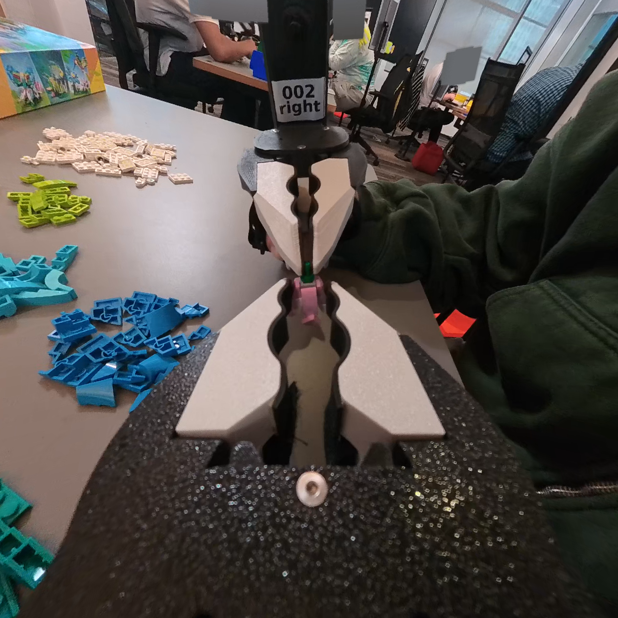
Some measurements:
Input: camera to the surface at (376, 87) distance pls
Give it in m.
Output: 3.527 m
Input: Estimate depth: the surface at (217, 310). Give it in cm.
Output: 20.6 cm
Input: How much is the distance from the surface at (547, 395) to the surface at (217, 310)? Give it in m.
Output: 0.238 m
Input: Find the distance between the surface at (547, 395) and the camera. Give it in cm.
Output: 17.0 cm
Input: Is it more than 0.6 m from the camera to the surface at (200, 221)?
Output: No
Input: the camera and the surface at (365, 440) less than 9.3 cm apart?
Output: Yes
